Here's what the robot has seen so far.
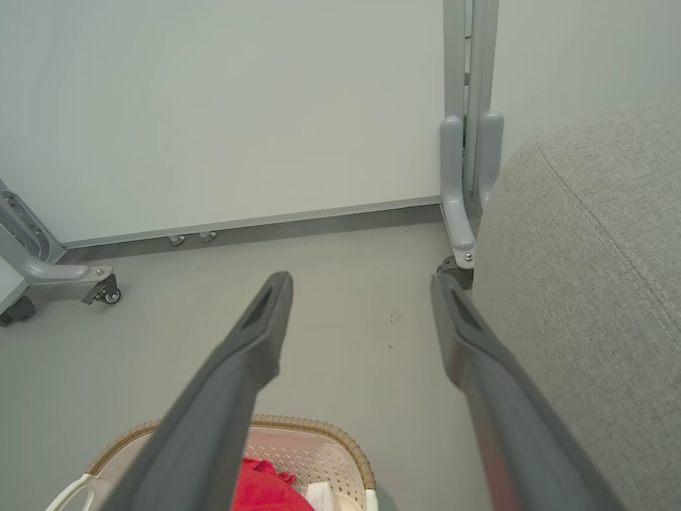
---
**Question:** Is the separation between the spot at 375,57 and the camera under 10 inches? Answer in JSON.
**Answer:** {"answer": false}

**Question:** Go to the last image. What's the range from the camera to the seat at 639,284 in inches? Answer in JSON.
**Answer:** {"answer_in": 7.1}

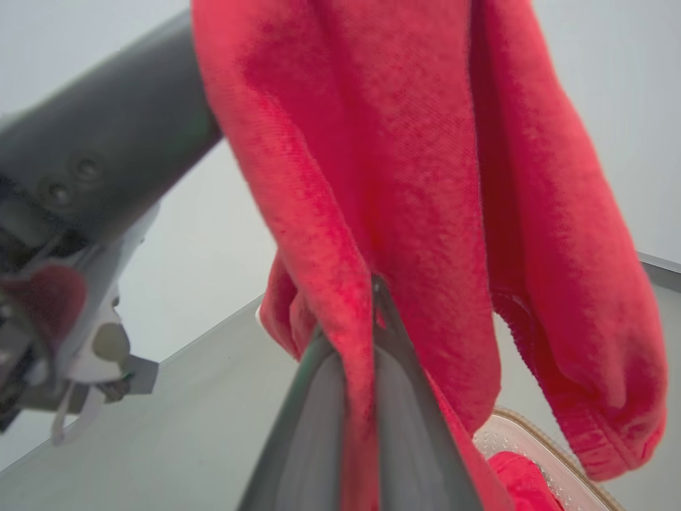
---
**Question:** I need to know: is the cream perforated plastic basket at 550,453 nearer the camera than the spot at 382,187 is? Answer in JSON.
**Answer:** {"answer": false}

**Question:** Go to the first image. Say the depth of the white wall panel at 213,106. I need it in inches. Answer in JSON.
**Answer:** {"answer_in": 24.5}

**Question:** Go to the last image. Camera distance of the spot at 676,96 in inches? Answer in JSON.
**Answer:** {"answer_in": 19.6}

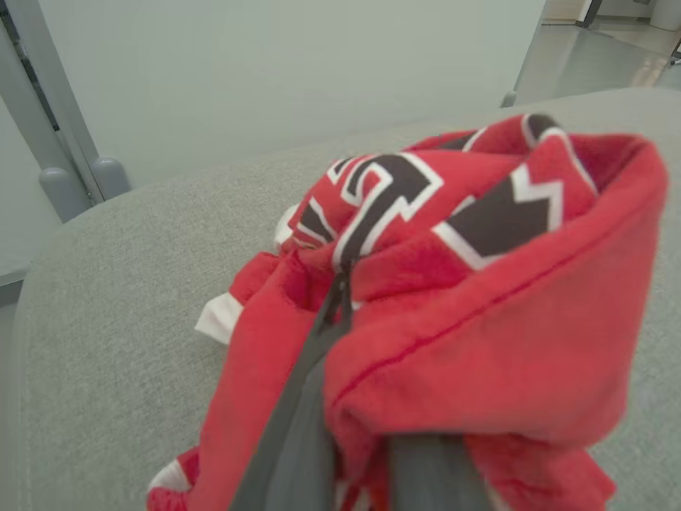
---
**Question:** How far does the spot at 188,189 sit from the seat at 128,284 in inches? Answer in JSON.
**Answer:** {"answer_in": 4.1}

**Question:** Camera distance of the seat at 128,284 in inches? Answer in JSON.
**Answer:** {"answer_in": 8.6}

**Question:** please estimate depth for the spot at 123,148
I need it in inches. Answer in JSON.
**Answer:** {"answer_in": 21.1}

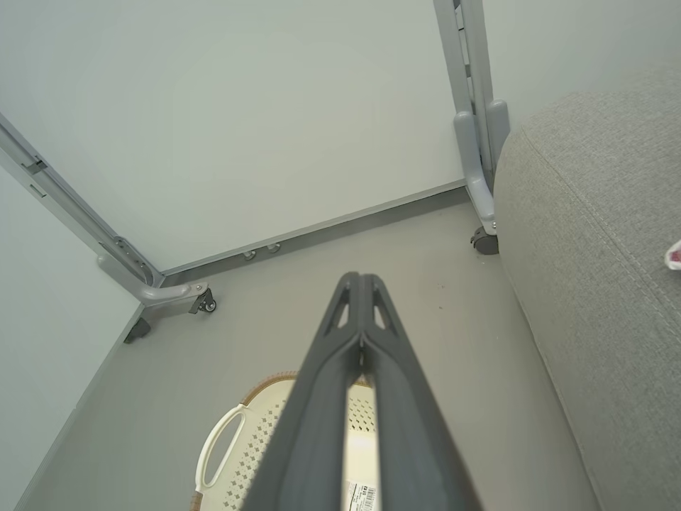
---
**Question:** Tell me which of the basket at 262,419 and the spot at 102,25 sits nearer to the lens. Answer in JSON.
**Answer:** {"answer": "basket at 262,419"}

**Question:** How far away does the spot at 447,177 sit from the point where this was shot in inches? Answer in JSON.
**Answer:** {"answer_in": 32.3}

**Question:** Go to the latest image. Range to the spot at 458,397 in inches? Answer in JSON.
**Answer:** {"answer_in": 21.5}

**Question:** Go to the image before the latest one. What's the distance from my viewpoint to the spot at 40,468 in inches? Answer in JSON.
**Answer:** {"answer_in": 6.3}

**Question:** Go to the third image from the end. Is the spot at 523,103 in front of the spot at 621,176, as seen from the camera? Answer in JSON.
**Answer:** {"answer": true}

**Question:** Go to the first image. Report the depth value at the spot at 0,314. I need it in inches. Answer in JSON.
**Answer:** {"answer_in": 28.2}

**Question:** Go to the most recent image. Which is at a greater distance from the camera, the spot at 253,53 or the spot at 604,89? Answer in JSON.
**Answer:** {"answer": "spot at 253,53"}

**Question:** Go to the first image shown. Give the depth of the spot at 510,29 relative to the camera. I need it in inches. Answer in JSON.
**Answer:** {"answer_in": 20.1}

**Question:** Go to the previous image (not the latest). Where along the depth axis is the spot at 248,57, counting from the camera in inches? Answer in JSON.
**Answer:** {"answer_in": 21.4}

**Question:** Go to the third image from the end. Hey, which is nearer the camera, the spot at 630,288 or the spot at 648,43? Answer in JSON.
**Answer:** {"answer": "spot at 630,288"}

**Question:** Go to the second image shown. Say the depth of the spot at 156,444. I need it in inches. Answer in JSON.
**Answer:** {"answer_in": 24.7}

